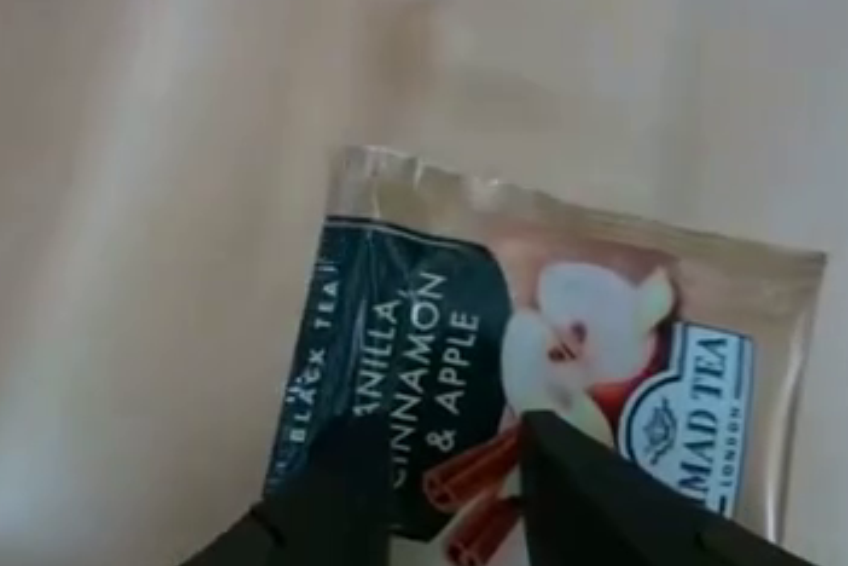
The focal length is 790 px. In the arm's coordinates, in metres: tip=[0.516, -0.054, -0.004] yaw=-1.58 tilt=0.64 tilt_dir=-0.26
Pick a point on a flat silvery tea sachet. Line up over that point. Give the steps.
Flat silvery tea sachet: at (588, 330)
Going straight down, the gripper lands at: (459, 454)
Offset right in the picture ≈ 0.014 m
Offset up in the picture ≈ 0.014 m
Picture right, in the arm's axes = (cos(yaw), sin(yaw)) = (cos(-1.58), sin(-1.58)) = (-0.009, -1.000)
Picture up, in the arm's axes = (-sin(yaw), cos(yaw)) = (1.000, -0.009)
Move = offset right × picture right + offset up × picture up = 0.014 × (-0.009, -1.000) + 0.014 × (1.000, -0.009) = (0.014, -0.014) m
New position = tip + move = (0.516, -0.054) + (0.014, -0.014) = (0.530, -0.068) m
Length of the move = √(0.014² + (-0.014)²) = 0.01980 m
Lined up to begin with (within 0.02 m)? 0.01980 < 0.02, so yes
